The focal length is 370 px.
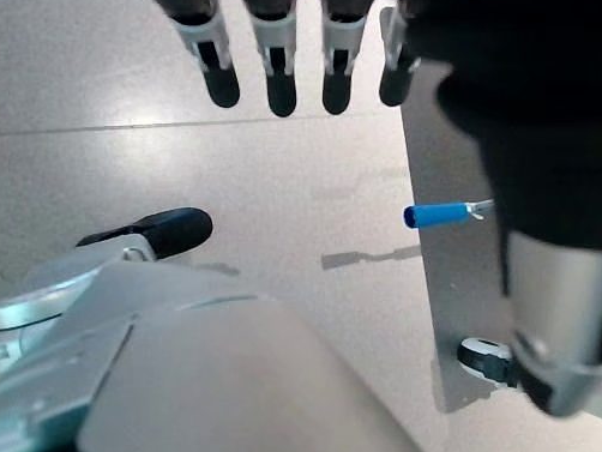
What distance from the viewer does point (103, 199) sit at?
23.32 inches

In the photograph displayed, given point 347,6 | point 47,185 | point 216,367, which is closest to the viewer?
point 216,367

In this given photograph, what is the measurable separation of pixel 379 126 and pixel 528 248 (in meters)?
0.73

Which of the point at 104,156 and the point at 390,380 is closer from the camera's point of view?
the point at 104,156

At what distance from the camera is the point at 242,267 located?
657 mm

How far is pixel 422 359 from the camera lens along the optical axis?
0.81m

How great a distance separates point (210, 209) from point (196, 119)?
151 mm

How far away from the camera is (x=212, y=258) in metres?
0.64

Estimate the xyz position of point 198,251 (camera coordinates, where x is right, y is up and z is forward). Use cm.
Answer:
(-17.1, -4.3, 63.8)

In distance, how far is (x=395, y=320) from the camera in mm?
781

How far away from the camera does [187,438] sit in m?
0.07

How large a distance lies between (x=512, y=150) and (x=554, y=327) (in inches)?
2.51

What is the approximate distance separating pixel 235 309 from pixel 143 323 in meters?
0.03

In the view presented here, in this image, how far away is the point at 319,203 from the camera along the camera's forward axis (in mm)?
728

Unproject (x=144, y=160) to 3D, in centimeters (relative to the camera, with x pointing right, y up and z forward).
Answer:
(-24.7, 10.4, 61.4)

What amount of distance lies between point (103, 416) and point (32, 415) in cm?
2.6

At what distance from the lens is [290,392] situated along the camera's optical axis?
0.326ft

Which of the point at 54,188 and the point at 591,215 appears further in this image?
the point at 54,188

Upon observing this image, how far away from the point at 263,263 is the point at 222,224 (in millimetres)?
98

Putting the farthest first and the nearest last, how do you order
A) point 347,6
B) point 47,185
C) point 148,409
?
point 47,185 > point 347,6 > point 148,409

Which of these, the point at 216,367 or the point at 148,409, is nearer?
the point at 148,409

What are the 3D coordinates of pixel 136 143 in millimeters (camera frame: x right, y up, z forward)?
(-258, 130, 611)

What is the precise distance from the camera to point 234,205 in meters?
0.66
